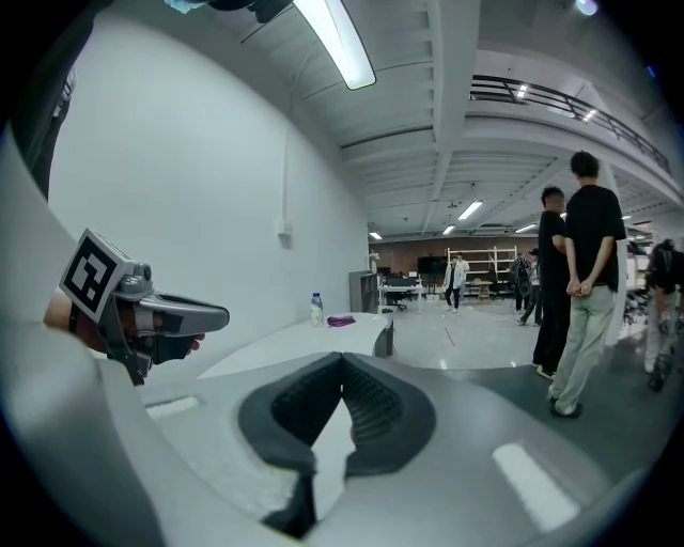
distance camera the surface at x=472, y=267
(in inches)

175.7 inches.

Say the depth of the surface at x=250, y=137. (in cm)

63.1 centimeters.

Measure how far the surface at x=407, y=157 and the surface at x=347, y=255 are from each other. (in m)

1.681 meters.

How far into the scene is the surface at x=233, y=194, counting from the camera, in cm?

60.1 centimeters.

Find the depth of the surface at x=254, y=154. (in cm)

67.8 centimeters.

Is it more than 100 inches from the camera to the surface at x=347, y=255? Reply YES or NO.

NO.

